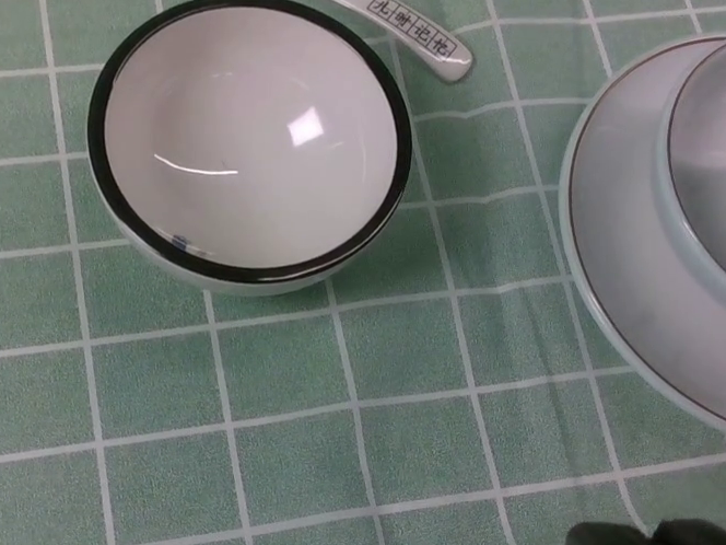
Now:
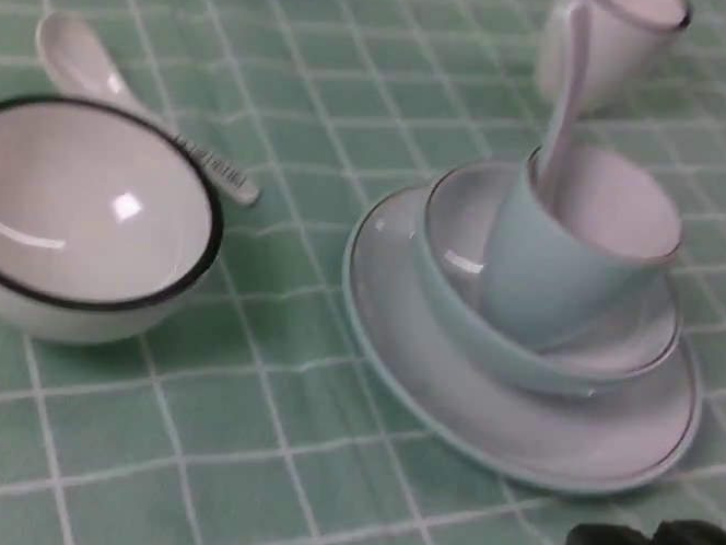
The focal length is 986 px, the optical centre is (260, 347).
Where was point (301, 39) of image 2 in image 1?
out of view
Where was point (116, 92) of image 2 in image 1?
out of view
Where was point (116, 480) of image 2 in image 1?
[288, 426]
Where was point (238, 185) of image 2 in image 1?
[446, 55]
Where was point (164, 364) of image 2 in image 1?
[345, 291]
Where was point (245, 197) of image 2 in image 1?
[454, 68]
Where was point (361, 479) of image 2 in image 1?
[553, 424]
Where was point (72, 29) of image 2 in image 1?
out of view
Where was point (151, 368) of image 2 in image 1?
[331, 296]
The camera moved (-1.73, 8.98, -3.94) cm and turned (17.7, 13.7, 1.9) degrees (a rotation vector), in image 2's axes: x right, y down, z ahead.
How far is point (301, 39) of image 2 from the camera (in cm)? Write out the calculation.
Match in image 1: out of view, so can't triangulate
Estimated depth ≈ 58.4 cm
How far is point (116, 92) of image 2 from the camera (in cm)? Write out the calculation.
Match in image 1: out of view, so can't triangulate
Estimated depth ≈ 49.2 cm
